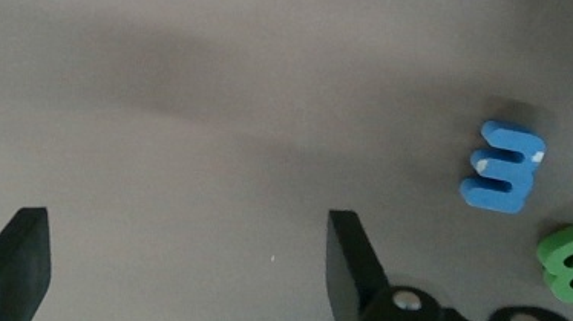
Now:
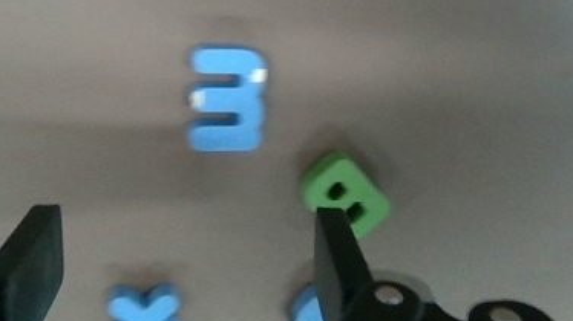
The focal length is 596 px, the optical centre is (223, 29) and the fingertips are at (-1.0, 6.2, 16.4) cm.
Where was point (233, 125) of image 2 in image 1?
[503, 191]
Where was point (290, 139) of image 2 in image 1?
[542, 209]
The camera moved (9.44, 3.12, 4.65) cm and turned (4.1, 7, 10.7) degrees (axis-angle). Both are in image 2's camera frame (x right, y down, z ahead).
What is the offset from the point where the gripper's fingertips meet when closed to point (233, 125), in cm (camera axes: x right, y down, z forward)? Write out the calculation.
Match in image 1: (503, 191)
Lens distortion: small
Corrected for the turn = (503, 191) rotated by (-4.1, -7, -10.7) degrees = (451, 181)
Disparity in x = 451 − 233 = 218 px
Pixels from centre = 451 − 223 = 228 px
Depth = (focal length × move right − pixels from centre × move ahead) / disparity = (596 × 9.44 − 228 × 4.65) / 218 = (5626.24 − 1060.2) / 218 = 4566.04 / 218 = 20.9 cm
Right of the camera = (x − centre x) × depth / focal length = (233 − 223) × 20.9 / 596 = 0.4 cm
Down from the camera = (y − centre y) × depth / focal length = (125 − 29) × 20.9 / 596 = 3.4 cm
Offset = (right, down, depth) − fingertips = (0.4, 3.4, 20.9) − (-1.0, 6.2, 16.4) = (1.4, -2.8, 4.5) cm
Would closing now pinch that exact spot? no
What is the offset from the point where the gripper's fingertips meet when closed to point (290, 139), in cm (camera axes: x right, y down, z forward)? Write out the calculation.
Match in image 1: (542, 209)
Lens distortion: small
Corrected for the turn = (542, 209) rotated by (-4.1, -7, -10.7) degrees = (489, 190)
Disparity in x = 489 − 290 = 199 px
Pixels from centre = 489 − 223 = 266 px
Depth = (focal length × move right − pixels from centre × move ahead) / disparity = (596 × 9.44 − 266 × 4.65) / 199 = (5626.24 − 1236.9) / 199 = 4389.34 / 199 = 22.1 cm
Right of the camera = (x − centre x) × depth / focal length = (290 − 223) × 22.1 / 596 = 2.5 cm
Down from the camera = (y − centre y) × depth / focal length = (139 − 29) × 22.1 / 596 = 4.1 cm
Offset = (right, down, depth) − fingertips = (2.5, 4.1, 22.1) − (-1.0, 6.2, 16.4) = (3.5, -2.1, 5.7) cm
Would closing now pinch that exact spot? no
